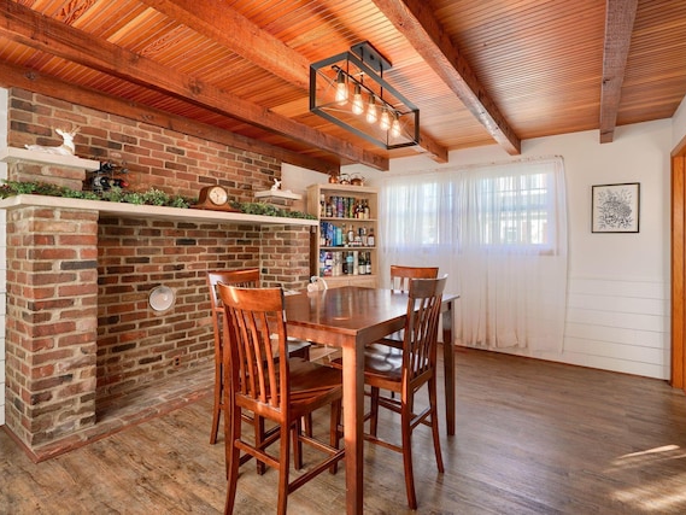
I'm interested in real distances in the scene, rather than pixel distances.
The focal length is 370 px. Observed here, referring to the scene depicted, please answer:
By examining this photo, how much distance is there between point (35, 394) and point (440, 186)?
4014 millimetres

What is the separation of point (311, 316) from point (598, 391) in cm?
269

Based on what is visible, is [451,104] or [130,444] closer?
[130,444]

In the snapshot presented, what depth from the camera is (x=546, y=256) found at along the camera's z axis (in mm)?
3732

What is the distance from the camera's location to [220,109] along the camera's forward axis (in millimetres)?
2785

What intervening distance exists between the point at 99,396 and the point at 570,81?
164 inches

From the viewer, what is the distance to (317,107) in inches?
82.8

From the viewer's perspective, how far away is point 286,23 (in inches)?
78.2

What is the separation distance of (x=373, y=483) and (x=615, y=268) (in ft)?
10.1

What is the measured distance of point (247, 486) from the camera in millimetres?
1883

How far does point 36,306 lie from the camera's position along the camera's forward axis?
2150mm

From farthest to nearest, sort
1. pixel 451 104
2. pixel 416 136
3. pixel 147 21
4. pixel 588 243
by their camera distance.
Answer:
pixel 588 243, pixel 451 104, pixel 416 136, pixel 147 21

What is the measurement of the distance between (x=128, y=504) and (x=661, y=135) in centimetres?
469

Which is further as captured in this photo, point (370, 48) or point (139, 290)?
point (139, 290)

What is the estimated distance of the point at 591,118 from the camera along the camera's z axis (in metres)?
3.27

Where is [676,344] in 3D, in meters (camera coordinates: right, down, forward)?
(2.88, 0.75, 3.12)

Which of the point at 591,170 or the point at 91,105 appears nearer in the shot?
the point at 91,105

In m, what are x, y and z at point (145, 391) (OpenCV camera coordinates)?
(-1.56, 1.06, 2.96)

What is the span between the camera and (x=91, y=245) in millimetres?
2351

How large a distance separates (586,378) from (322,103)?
10.9 feet

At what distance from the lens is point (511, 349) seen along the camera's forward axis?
398cm

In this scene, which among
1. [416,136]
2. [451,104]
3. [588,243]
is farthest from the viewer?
[588,243]

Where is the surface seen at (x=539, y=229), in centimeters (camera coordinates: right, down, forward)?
(203, -29, 377)
